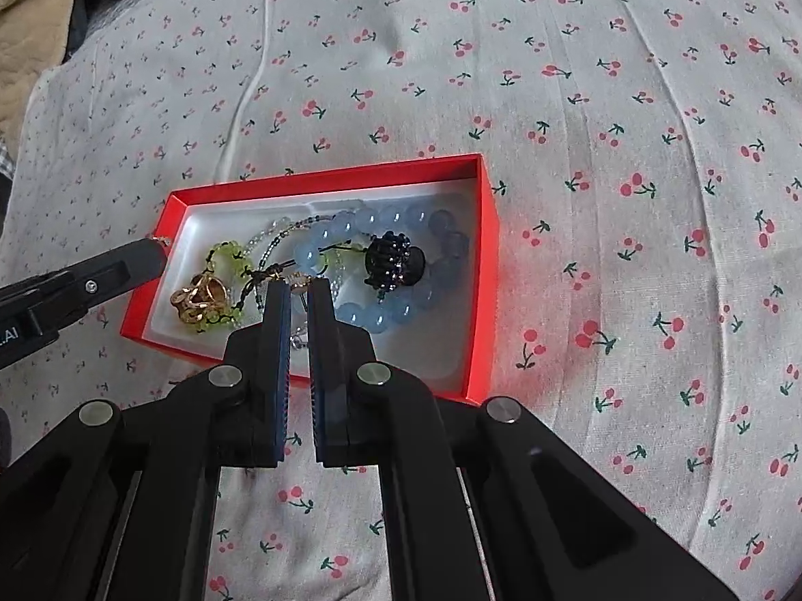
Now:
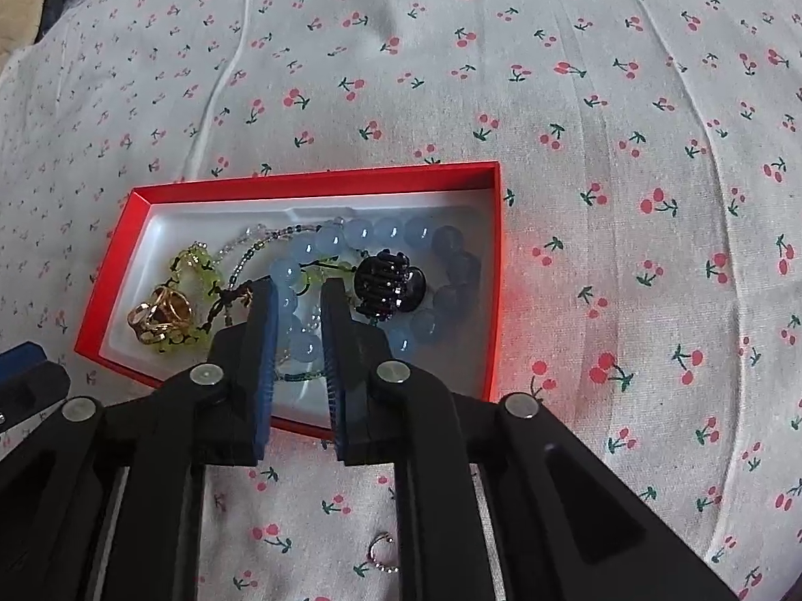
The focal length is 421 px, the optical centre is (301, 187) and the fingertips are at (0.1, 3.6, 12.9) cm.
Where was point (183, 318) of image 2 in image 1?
[219, 300]
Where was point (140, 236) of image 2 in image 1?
[178, 233]
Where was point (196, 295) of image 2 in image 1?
[229, 279]
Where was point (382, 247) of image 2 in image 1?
[387, 230]
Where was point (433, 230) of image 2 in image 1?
[429, 214]
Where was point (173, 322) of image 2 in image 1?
[210, 303]
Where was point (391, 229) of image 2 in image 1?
[394, 215]
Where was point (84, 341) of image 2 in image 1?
[128, 328]
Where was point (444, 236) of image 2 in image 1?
[439, 218]
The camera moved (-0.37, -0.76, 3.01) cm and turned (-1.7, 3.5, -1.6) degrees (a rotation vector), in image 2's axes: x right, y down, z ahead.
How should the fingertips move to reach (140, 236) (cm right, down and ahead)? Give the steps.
Match in image 1: (178, 233)
Lens distortion: small
Corrected for the turn = (178, 233) rotated by (1.7, -3.5, 1.6) degrees = (149, 217)
Shift in y = 217 - 236 = -19 px
Pixels from centre = 217 - 187 = 30 px
Depth = (focal length * move down - pixels from centre * move ahead) / shift = (421 * (-0.76) - 30 * 3.01) / (-19) = (-319.96 - 90.3) / (-19) = -410.26 / (-19) = 21.6 cm
Right of the camera ≈ -8.7 cm
Down from the camera ≈ 2.7 cm
Offset = (right, down, depth) - fingertips = (-8.7, 2.7, 21.6) - (0.1, 3.6, 12.9) = (-8.8, -0.9, 8.7) cm
Would closing now pinch that exact spot? no
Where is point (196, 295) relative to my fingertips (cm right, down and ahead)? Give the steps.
Match in image 1: (229, 279)
Lens distortion: too large to triangulate
Estimated depth ≈ 17.6 cm
Right of the camera ≈ -4.6 cm
Down from the camera ≈ 4.7 cm
Offset = (right, down, depth) - fingertips = (-4.6, 4.7, 17.6) - (0.1, 3.6, 12.9) = (-4.7, 1.1, 4.7) cm
Would closing now pinch that exact spot? no
